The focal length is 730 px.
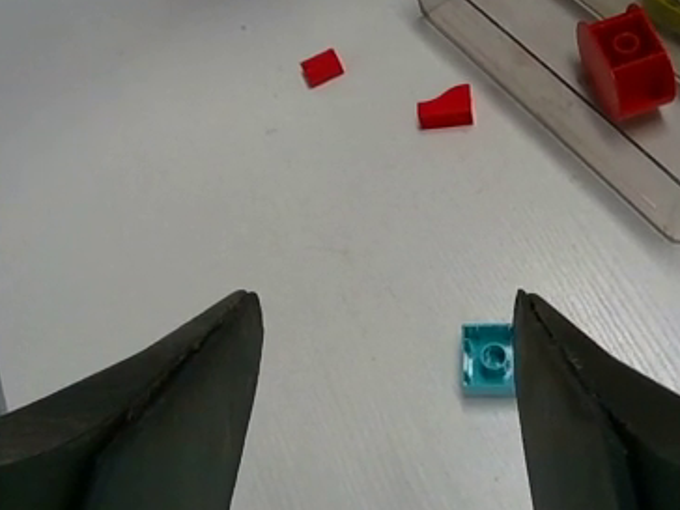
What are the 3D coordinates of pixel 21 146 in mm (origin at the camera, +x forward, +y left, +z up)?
(514, 213, 74)

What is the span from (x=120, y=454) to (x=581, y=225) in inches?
13.49

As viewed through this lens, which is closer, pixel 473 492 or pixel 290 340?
pixel 473 492

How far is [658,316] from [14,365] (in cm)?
36.1

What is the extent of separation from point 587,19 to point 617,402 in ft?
1.322

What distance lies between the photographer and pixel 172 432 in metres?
0.101

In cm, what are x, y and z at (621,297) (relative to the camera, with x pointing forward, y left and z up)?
(36.6, -14.5, -2.2)

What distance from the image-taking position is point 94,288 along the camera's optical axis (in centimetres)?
45.2

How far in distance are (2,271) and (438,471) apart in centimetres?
29.7

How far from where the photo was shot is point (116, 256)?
45.7cm

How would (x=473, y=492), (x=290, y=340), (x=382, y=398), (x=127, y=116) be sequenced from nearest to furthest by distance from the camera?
(x=473, y=492), (x=382, y=398), (x=290, y=340), (x=127, y=116)

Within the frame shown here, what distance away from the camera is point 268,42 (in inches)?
19.49

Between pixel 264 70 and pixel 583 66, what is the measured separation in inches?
8.09

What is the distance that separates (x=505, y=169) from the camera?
16.21 inches

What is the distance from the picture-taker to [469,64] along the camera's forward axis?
0.447 metres

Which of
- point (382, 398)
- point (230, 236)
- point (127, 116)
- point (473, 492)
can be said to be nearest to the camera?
point (473, 492)

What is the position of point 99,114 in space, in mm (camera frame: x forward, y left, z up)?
(507, 160, 95)

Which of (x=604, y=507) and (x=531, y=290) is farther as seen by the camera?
(x=531, y=290)

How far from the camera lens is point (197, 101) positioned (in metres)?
0.490

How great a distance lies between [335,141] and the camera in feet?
1.473

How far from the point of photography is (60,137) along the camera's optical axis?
50.8 centimetres

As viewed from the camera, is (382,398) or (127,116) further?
(127,116)

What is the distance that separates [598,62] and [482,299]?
0.472 ft
